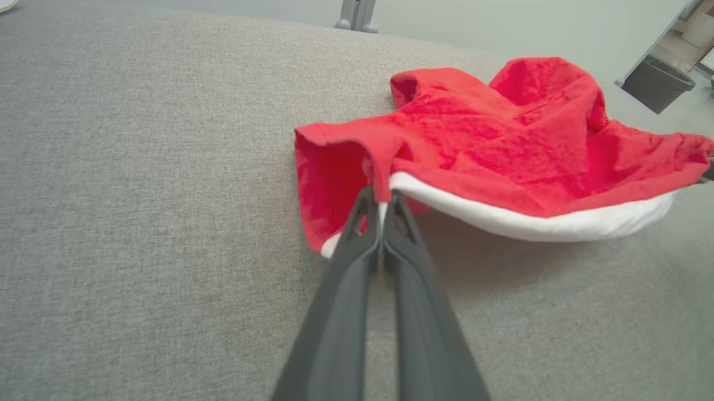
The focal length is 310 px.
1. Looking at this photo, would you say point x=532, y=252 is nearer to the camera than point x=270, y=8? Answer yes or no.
Yes
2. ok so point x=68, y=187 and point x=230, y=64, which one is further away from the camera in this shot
point x=230, y=64
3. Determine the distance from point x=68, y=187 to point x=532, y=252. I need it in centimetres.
28.5
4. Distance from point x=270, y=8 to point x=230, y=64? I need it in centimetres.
51.1
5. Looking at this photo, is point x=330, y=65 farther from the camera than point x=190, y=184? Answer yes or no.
Yes
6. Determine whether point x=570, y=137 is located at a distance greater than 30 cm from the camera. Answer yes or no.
No
